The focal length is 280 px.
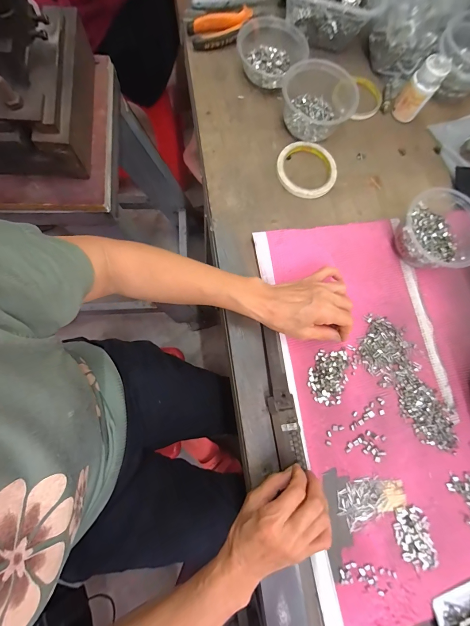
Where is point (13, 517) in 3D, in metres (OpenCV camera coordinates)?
(-0.175, 0.161, 0.225)

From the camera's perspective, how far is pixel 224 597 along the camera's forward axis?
292mm

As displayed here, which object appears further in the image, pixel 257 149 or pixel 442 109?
pixel 442 109

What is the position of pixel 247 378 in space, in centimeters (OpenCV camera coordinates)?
(1.8, 9.1, 39.6)

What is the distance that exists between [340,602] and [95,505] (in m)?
0.331

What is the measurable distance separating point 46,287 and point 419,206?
493 millimetres

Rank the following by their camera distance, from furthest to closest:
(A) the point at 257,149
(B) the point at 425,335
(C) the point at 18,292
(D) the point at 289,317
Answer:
(A) the point at 257,149 > (B) the point at 425,335 > (D) the point at 289,317 > (C) the point at 18,292

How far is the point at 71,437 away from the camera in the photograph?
284 mm

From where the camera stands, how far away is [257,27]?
0.475 meters

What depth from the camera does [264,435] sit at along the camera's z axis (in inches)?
15.01

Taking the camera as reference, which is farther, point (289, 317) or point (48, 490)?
point (289, 317)

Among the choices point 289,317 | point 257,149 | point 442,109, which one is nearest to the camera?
point 289,317

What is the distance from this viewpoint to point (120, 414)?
444mm

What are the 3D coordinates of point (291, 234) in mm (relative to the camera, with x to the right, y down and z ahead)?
(85, -118, 428)

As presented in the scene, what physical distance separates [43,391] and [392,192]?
21.95 inches

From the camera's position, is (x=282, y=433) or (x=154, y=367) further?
(x=154, y=367)

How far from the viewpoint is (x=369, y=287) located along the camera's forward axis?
43.0cm

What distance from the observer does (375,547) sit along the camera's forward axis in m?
0.354

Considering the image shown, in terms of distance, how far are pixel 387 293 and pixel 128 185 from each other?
106.1 cm

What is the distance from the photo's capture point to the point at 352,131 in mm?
484

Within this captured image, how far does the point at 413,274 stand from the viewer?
17.20 inches

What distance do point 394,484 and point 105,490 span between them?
0.396m

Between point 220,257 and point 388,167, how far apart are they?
13.14 inches
